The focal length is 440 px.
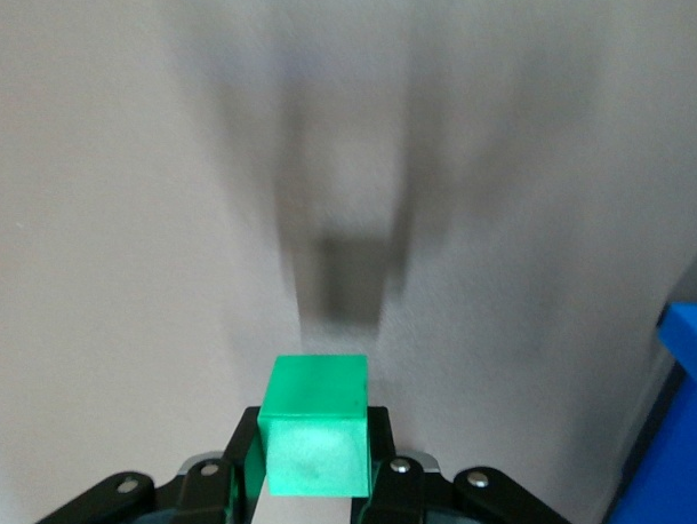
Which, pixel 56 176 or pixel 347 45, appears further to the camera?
pixel 56 176

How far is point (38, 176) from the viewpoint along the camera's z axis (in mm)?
180

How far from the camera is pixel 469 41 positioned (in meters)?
0.146

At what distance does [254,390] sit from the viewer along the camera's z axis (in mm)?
227

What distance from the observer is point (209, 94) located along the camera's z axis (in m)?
0.160

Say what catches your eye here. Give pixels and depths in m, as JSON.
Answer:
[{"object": "bin", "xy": [686, 450], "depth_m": 0.192}]

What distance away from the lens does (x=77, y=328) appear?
0.708ft

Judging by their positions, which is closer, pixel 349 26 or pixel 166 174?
pixel 349 26

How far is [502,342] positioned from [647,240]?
71mm

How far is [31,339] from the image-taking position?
221mm

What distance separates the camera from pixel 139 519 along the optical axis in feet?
0.335

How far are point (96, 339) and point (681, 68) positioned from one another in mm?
266

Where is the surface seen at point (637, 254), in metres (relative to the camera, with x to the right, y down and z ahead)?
(0.115, -0.003, 0.176)

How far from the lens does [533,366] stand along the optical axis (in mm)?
207

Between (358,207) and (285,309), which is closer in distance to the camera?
(358,207)

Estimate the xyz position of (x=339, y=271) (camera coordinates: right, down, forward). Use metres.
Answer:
(-0.004, 0.004, 0.190)

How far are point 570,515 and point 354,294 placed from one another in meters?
0.195

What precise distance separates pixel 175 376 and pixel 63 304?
0.064 meters
